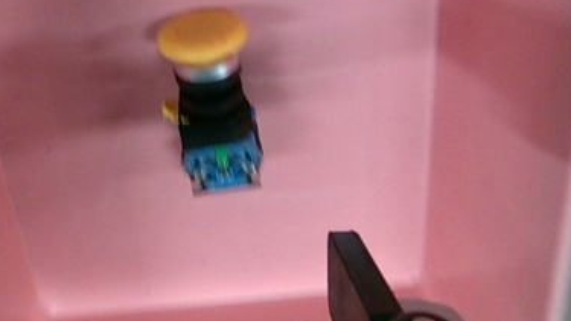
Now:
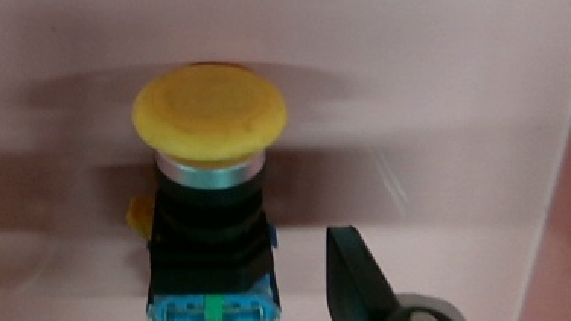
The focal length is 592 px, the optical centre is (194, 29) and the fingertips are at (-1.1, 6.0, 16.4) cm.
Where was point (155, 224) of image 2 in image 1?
[176, 105]
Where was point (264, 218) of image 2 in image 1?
[244, 97]
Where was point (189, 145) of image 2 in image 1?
[192, 55]
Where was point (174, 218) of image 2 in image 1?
[190, 103]
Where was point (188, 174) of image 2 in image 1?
[194, 75]
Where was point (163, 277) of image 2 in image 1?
[189, 142]
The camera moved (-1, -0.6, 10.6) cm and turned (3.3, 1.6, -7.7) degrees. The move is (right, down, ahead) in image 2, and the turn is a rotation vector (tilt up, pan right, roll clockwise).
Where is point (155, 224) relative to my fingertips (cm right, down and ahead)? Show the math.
Same point in image 1: (176, 105)
Lens distortion: small
Corrected for the turn = (176, 105) rotated by (-3.3, -1.6, 7.7) degrees = (147, 136)
Disparity in y = 136 - 224 = -88 px
Pixels from centre = 136 - 29 = 107 px
Depth = (focal length * move down - pixels from centre * move ahead) / disparity = (592 * (-0.6) - 107 * 10.6) / (-88) = (-355.2 - 1134.2) / (-88) = -1489.4 / (-88) = 16.9 cm
Right of the camera = (x - centre x) * depth / focal length = (155 - 194) * 16.9 / 592 = -1.1 cm
Down from the camera = (y - centre y) * depth / focal length = (224 - 29) * 16.9 / 592 = 5.6 cm
From the fingertips = (right, down, depth) - fingertips = (-1.1, 5.6, 16.9) - (-1.1, 6.0, 16.4) = (0.0, -0.4, 0.5) cm
Is that point where the fingertips would close? yes
